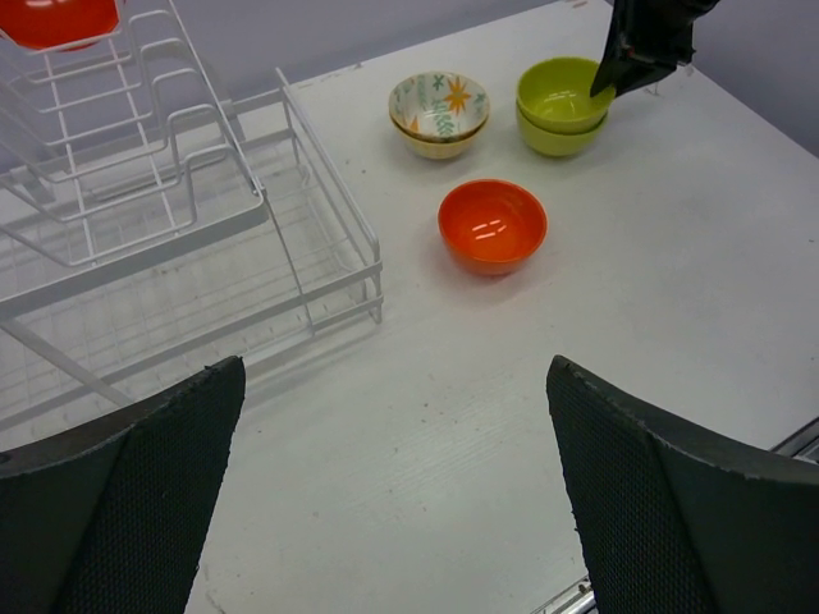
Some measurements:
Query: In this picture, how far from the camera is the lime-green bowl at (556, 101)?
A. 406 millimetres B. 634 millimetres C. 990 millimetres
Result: B. 634 millimetres
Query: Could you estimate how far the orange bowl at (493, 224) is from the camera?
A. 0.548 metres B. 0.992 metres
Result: A. 0.548 metres
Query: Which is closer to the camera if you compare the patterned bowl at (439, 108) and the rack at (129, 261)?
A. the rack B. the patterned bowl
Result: A. the rack
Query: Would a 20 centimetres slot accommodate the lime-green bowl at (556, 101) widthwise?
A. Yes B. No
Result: A. Yes
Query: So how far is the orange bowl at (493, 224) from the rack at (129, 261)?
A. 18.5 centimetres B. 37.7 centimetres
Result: B. 37.7 centimetres
